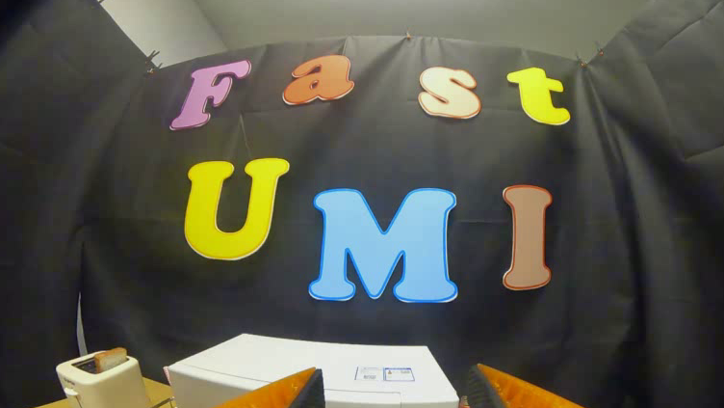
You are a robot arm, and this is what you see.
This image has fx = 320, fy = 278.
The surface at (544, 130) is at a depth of 79.5cm.
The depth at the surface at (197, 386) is 31.6cm.
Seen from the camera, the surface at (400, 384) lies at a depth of 34.4cm.
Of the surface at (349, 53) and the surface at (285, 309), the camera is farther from the surface at (349, 53).
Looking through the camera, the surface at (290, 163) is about 83.7cm away.
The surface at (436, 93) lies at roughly 85.9cm from the camera.
